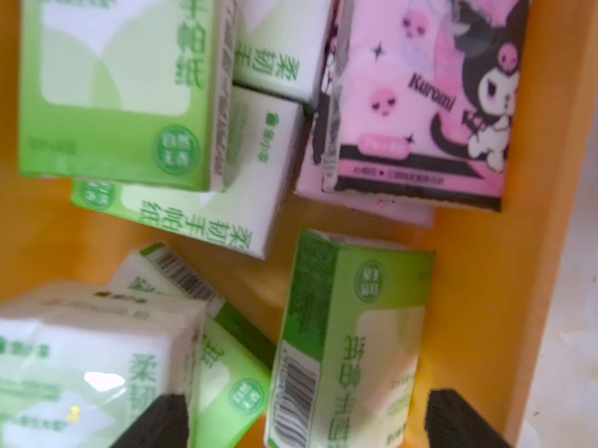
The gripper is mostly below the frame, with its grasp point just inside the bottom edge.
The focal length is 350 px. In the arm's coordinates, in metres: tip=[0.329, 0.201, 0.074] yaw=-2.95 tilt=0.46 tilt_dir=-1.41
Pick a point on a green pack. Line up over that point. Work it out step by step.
Green pack: at (349, 344)
Where the gripper would land: (302, 392)
Error right in the image ~ 0.015 m
Error up in the image ~ 0.014 m
Image right, in the arm's axes = (cos(yaw), sin(yaw)) = (cos(-2.95), sin(-2.95)) = (-0.982, -0.190)
Image up, in the arm's axes = (-sin(yaw), cos(yaw)) = (0.190, -0.982)
Move = error right * image right + error up * image up = 0.015 * (-0.982, -0.190) + 0.014 * (0.190, -0.982) = (-0.012, -0.017) m
Goal = tip + move = (0.329, 0.201) + (-0.012, -0.017) = (0.317, 0.184) m
Distance to move = sqrt((-0.012)**2 + (-0.017)**2) = 0.021 m
Lined up before moving (within 0.02 m)? 0.021 >= 0.02, so no
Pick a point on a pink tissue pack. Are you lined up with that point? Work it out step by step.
Pink tissue pack: at (436, 1)
Where the gripper would land: (302, 392)
Error right in the image ~ 0.036 m
Error up in the image ~ 0.108 m
Image right, in the arm's axes = (cos(yaw), sin(yaw)) = (cos(-2.95), sin(-2.95)) = (-0.982, -0.190)
Image up, in the arm's axes = (-sin(yaw), cos(yaw)) = (0.190, -0.982)
Move = error right * image right + error up * image up = 0.036 * (-0.982, -0.190) + 0.108 * (0.190, -0.982) = (-0.015, -0.113) m
Goal = tip + move = (0.329, 0.201) + (-0.015, -0.113) = (0.314, 0.088) m
Distance to move = sqrt((-0.015)**2 + (-0.113)**2) = 0.114 m
Lined up (within 0.02 m)? 0.114 >= 0.02, so no
